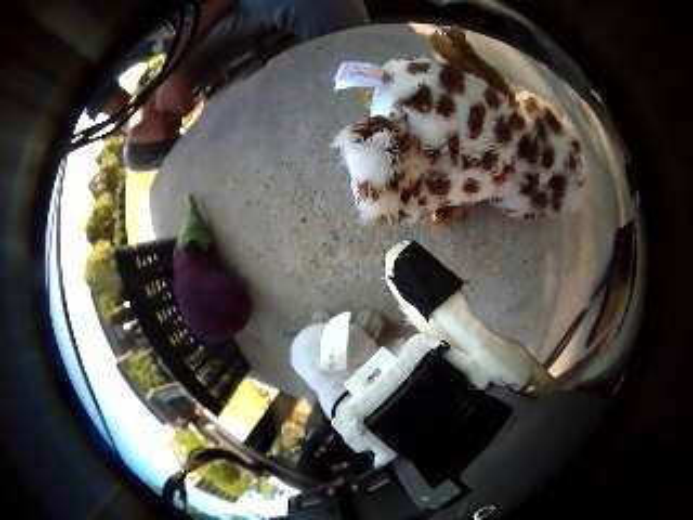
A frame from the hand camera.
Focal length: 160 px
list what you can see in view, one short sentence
There's a brown-spotted white plush, a purple eggplant, a grey-white item with a tag, black and white gripper parts, and part of a person on a grey surface.

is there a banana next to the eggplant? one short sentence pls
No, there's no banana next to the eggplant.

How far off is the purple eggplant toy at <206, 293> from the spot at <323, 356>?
5.5 inches.

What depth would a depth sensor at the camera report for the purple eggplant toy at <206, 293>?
5.5 inches.

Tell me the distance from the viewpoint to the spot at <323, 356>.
4.4 inches.

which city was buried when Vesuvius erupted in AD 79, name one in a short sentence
Pompeii was buried by the eruption of Vesuvius in AD 79.

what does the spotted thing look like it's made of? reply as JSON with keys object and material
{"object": "spotted toy", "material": "plush fabric"}

